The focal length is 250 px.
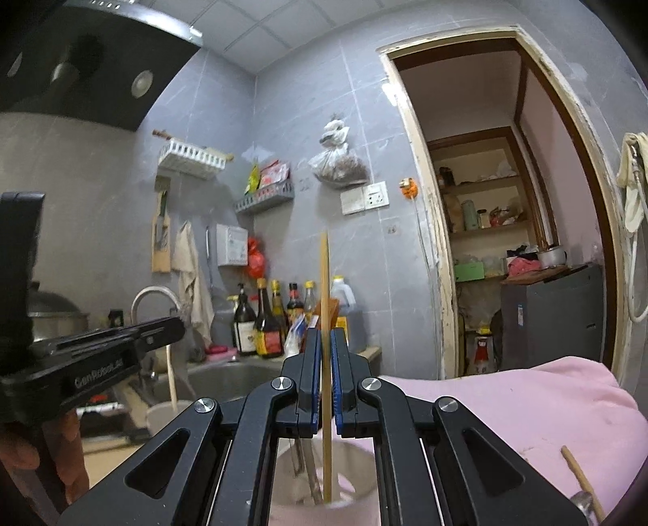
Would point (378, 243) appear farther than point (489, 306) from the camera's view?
No

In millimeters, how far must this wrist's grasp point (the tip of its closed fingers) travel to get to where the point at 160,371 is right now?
673

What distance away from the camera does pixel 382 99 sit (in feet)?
2.584

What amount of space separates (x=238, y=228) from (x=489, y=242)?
1827 millimetres

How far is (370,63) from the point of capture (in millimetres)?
801

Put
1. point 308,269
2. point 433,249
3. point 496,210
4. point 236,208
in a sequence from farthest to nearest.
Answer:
point 496,210 > point 236,208 > point 308,269 > point 433,249

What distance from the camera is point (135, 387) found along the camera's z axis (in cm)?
45.0

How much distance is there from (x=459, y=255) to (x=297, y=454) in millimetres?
2040

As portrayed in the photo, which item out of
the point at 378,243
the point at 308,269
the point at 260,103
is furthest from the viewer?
the point at 260,103

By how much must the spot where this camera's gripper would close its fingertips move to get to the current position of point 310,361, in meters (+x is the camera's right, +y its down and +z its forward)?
(-0.006, -0.001, -0.036)

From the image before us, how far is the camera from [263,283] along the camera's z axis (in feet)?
2.694

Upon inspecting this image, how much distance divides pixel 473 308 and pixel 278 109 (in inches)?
76.19

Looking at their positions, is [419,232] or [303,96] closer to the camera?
[419,232]

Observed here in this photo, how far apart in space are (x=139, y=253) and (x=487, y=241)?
2.187m

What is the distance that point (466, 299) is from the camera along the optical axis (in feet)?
5.733

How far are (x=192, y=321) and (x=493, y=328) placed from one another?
1.736 m

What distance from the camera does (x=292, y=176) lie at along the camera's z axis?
100.3 cm

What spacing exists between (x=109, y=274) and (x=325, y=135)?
2.826 ft

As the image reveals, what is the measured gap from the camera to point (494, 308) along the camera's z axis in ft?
5.266

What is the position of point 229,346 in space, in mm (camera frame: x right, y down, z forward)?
(-353, 294, 885)

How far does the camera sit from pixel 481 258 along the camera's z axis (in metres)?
1.690

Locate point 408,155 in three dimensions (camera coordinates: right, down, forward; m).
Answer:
(0.296, -0.392, 0.747)

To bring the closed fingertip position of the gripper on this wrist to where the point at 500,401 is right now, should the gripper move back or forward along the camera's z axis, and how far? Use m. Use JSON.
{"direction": "forward", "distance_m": 0.139}

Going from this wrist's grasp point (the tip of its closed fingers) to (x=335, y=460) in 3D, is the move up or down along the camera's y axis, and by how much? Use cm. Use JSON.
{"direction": "down", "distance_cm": 8.2}

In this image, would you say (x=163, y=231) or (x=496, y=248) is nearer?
(x=163, y=231)

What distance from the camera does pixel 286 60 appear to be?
1065 millimetres

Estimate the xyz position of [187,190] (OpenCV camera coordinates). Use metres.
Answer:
(-0.516, -0.306, 0.825)
